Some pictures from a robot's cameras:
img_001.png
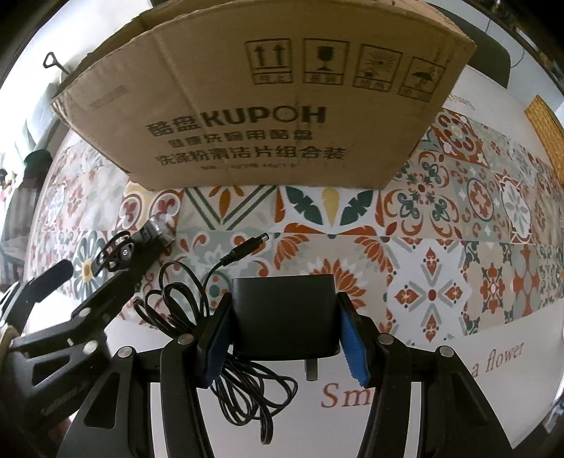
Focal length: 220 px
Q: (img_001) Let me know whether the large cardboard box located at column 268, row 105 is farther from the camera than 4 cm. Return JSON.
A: {"value": true}
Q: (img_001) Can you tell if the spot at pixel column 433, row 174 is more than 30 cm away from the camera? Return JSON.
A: {"value": false}
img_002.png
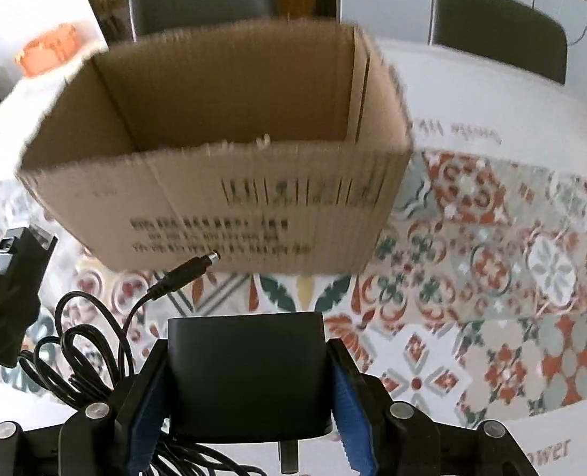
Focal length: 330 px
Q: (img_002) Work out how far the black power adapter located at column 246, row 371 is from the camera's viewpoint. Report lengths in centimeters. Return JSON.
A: {"value_cm": 9.6}
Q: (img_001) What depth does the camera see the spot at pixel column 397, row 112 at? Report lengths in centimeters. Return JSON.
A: {"value_cm": 8.6}
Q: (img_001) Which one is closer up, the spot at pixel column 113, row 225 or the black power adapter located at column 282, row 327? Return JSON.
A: {"value": "black power adapter located at column 282, row 327"}
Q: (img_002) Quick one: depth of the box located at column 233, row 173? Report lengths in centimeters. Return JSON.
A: {"value_cm": 16.3}
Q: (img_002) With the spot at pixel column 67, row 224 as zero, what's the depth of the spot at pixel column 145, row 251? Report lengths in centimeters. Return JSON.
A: {"value_cm": 4.1}
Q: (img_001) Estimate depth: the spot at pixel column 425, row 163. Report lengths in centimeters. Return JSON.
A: {"value_cm": 18.2}
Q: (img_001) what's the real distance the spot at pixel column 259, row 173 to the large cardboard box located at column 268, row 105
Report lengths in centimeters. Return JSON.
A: {"value_cm": 7.3}
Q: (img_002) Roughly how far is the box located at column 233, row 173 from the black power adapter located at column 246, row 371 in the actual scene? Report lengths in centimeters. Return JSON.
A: {"value_cm": 10.1}
